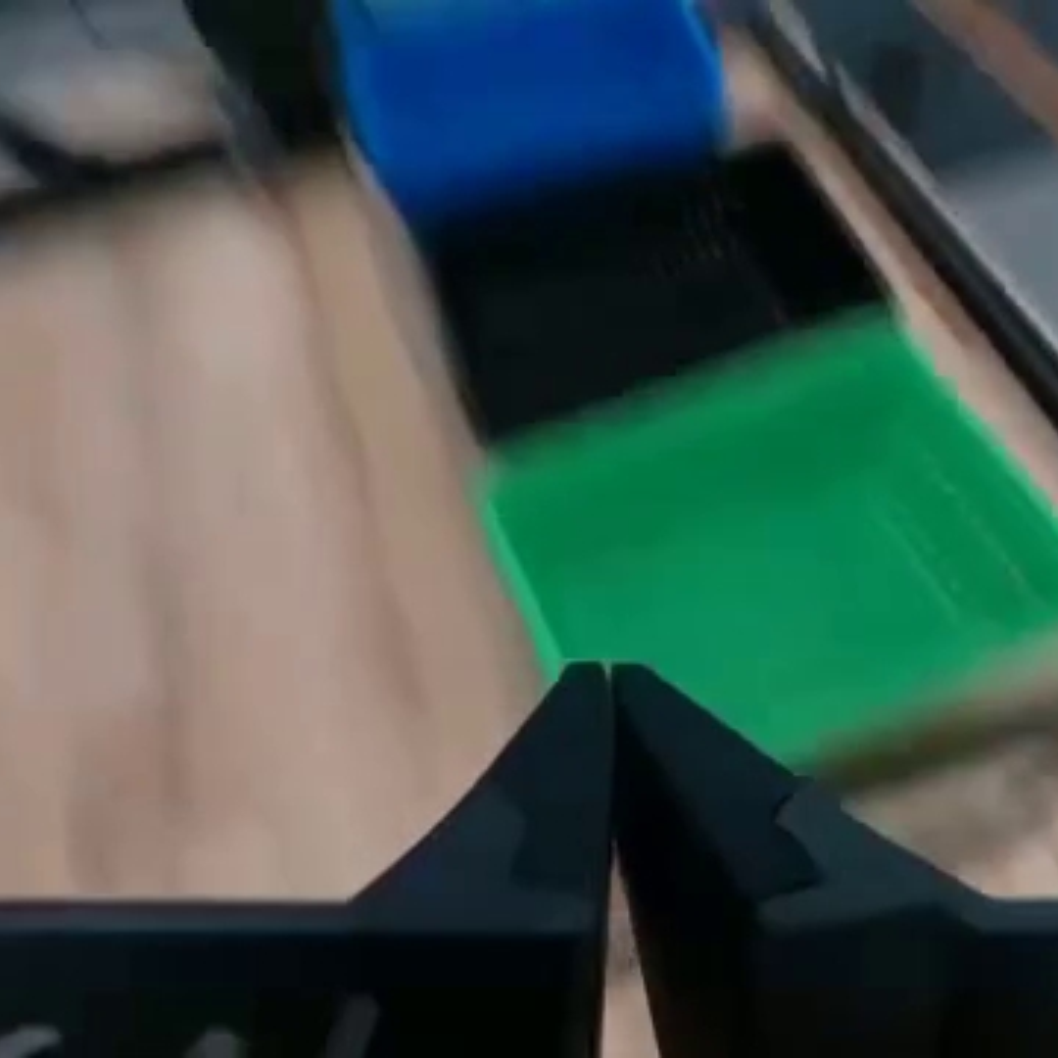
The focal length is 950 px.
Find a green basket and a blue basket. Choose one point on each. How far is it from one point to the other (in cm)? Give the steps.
Green basket: at (780, 533), depth ~ 33.9 cm
Blue basket: at (512, 98), depth ~ 40.9 cm
Offset across the image ~ 21.2 cm
Depth offset = 40.9 - 33.9 = 7.0 cm
Distance = sqrt(offset across the image**2 + depth offset**2) = sqrt(21.2**2 + 7.0**2) = 22.3 cm
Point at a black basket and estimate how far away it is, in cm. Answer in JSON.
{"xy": [615, 280], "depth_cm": 42.0}
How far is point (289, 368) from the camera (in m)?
0.594
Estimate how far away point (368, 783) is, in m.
0.465
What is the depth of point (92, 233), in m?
0.670
